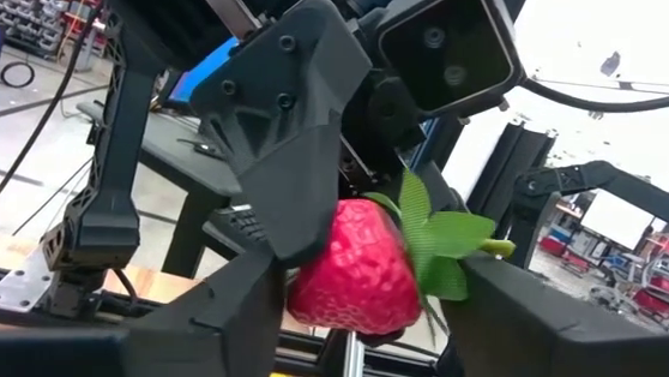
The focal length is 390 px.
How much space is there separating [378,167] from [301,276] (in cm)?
9.3

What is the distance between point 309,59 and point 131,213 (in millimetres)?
414

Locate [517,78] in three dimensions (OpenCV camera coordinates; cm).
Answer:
(7.5, -4.5, 16.0)

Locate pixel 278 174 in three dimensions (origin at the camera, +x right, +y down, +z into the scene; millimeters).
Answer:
(-15, -4, 103)

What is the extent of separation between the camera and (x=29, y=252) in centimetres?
55.5

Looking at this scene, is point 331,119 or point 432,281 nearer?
point 432,281

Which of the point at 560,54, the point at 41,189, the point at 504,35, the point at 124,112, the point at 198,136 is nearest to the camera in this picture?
the point at 504,35

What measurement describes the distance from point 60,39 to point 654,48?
226.59 inches

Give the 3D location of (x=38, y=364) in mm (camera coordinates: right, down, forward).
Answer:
(-27, 16, 35)

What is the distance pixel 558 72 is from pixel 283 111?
4106mm

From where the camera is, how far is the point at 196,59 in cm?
14.3

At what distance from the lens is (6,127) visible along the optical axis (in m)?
2.864

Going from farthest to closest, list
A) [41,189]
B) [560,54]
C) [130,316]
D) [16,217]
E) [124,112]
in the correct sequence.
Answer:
[560,54] → [41,189] → [16,217] → [130,316] → [124,112]

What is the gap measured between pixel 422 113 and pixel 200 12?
10.1 centimetres

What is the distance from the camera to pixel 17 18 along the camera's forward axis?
3.843 meters

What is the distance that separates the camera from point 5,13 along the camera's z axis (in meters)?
3.774

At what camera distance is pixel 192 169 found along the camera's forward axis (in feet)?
2.600

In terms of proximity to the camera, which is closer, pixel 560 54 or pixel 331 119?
pixel 331 119

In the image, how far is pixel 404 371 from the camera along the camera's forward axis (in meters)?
0.672

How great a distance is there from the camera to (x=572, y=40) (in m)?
3.435

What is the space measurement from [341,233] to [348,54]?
0.211 ft

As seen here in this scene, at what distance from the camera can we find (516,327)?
0.227 ft

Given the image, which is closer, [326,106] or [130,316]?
[326,106]
